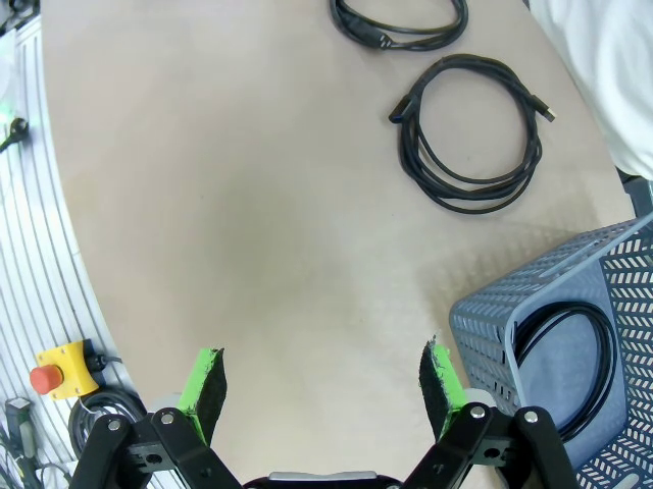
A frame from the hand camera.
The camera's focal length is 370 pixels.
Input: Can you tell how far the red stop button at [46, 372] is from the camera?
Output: ~36.0 centimetres
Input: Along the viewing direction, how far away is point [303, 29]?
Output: ~33.7 centimetres
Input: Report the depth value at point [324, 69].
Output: ~33.7 centimetres
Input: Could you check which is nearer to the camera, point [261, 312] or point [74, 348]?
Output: Point [261, 312]
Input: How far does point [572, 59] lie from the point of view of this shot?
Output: ~33.2 centimetres
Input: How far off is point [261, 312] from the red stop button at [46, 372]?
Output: ~32.1 centimetres
